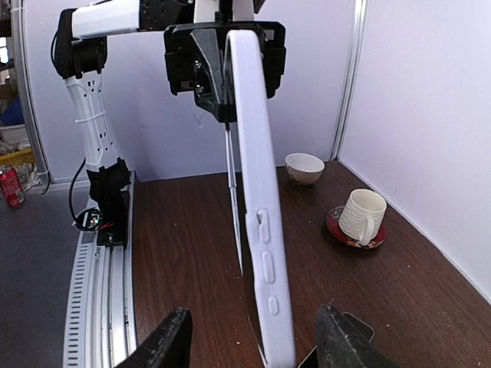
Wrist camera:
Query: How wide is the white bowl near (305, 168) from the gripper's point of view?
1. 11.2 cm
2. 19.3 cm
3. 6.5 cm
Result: 1
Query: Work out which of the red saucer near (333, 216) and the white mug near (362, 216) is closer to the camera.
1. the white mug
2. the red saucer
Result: 1
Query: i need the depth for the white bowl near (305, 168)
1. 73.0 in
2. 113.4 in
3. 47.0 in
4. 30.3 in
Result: 4
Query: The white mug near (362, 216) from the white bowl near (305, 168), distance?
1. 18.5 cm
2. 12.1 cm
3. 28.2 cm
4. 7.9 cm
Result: 3
